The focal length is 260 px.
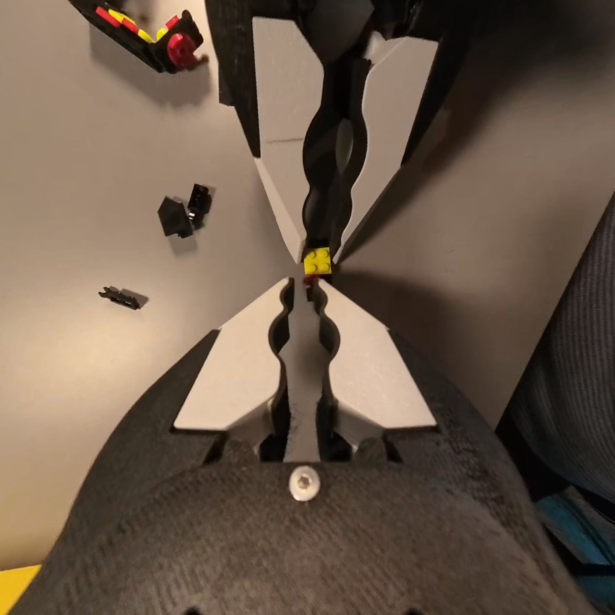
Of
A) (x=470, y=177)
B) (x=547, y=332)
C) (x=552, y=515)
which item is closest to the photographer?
(x=470, y=177)

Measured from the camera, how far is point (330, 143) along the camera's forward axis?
0.536ft

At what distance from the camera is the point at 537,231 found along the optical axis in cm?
17.2

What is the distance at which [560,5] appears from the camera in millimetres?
165

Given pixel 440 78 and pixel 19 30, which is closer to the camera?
pixel 440 78

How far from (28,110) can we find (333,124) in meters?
0.183

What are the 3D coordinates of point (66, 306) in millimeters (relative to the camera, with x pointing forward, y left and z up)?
(160, 149, 1)

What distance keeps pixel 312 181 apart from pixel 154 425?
15.4 cm

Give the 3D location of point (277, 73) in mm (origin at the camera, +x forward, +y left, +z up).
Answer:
(91, 11, 83)

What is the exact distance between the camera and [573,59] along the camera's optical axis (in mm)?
167

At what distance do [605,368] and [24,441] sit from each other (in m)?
0.396

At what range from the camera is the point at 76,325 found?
161 mm

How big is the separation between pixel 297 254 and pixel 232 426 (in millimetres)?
106

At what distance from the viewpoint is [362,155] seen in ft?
0.385

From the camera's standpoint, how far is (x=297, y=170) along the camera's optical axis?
114 mm

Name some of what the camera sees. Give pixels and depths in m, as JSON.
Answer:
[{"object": "smooth grey table", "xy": [83, 332], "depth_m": 0.161}, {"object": "thin black clip", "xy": [121, 298], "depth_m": 0.155}]

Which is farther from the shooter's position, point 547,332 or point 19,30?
point 547,332

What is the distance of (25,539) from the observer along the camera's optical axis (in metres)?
0.165
